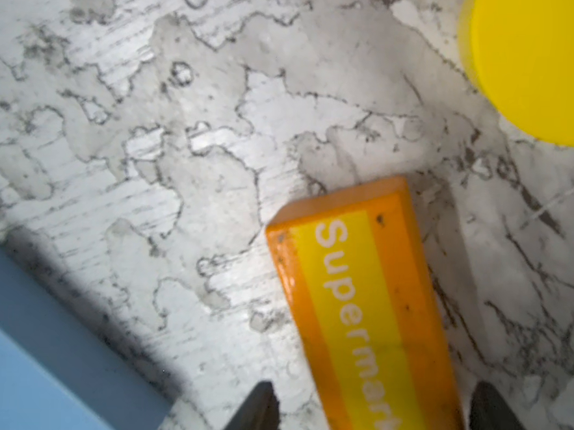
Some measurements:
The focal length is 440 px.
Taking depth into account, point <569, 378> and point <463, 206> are 4.6cm apart.
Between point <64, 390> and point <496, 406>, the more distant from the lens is point <64, 390>.
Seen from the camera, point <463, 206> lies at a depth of 8.9cm.
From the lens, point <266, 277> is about 11.0cm away.
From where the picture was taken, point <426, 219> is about 9.3cm away.
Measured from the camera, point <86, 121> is 11.0cm away.
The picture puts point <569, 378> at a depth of 9.4cm.
